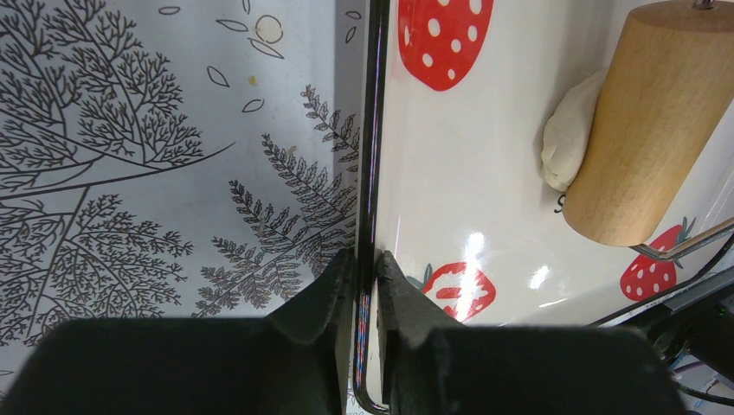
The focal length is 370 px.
Prompt: distance from camera to the smooth wooden roller (mm)? Roughly is fine.
Response: Approx. 127 millimetres.

Prompt: how long the dough in real life
(Unit: mm) Roughly is fine.
Response: Approx. 47 millimetres.

